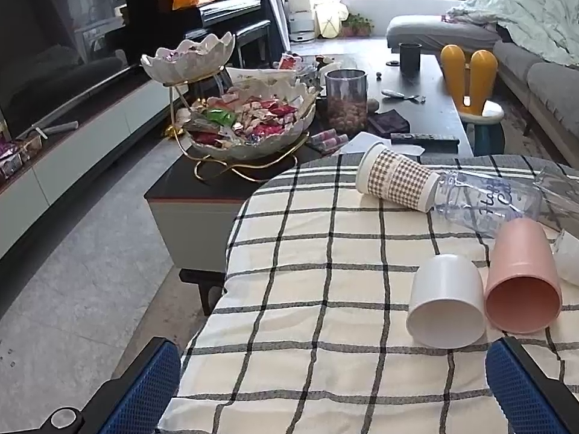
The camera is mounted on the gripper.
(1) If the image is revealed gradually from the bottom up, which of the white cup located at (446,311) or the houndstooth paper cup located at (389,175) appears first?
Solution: the white cup
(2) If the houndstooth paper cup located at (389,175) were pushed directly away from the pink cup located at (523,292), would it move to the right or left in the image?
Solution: left
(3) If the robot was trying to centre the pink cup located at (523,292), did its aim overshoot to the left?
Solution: yes
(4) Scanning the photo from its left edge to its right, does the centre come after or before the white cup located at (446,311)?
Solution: before
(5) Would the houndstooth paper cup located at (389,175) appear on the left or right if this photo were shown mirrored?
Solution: left
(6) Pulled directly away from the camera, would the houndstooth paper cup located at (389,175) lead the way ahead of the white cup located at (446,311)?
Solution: yes
